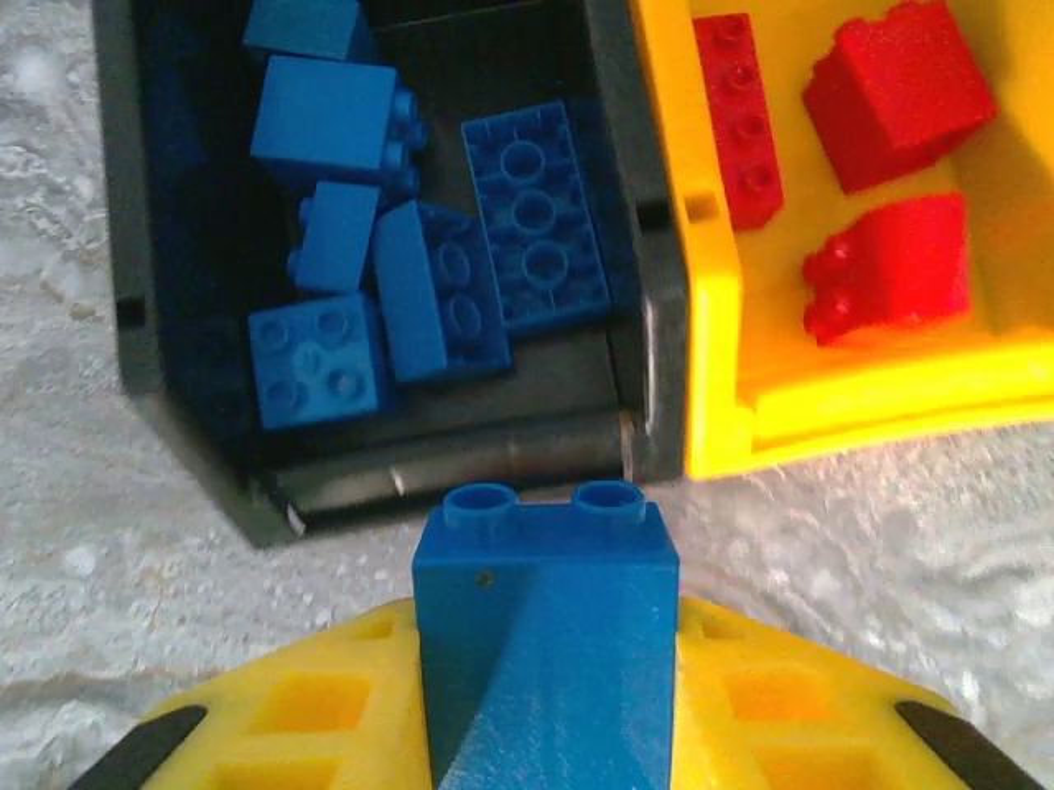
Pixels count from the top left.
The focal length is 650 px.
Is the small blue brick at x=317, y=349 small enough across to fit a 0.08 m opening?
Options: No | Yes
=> Yes
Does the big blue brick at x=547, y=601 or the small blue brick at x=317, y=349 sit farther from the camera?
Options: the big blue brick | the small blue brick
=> the small blue brick
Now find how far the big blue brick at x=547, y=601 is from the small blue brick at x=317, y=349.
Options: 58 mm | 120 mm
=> 120 mm
